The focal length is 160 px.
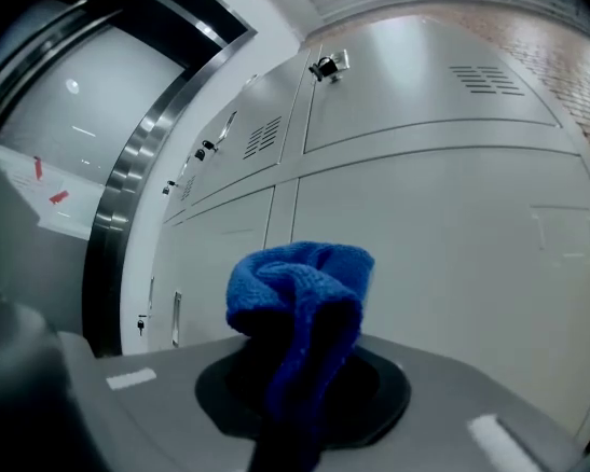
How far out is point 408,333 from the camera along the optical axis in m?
0.070

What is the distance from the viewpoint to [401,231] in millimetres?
89

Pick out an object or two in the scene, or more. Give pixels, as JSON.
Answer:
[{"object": "cloth", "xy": [302, 291]}]

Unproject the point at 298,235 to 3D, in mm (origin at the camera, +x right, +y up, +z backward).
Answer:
(3, 0, -135)

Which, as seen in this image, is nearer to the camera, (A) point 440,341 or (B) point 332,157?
(A) point 440,341

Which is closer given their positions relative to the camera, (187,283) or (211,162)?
(187,283)

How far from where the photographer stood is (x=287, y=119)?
0.670ft

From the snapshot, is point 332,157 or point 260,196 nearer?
point 332,157

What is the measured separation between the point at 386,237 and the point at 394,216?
0.015m

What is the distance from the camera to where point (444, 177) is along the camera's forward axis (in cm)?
7.9

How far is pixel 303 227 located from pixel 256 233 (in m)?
0.059

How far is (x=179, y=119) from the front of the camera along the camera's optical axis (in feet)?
1.946

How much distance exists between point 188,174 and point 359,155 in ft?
1.736

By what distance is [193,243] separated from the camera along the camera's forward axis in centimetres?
26.5

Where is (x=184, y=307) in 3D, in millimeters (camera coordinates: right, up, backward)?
(-187, -117, -234)

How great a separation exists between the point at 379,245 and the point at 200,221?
28.5 centimetres

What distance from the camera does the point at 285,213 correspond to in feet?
0.494

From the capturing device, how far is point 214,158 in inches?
13.12
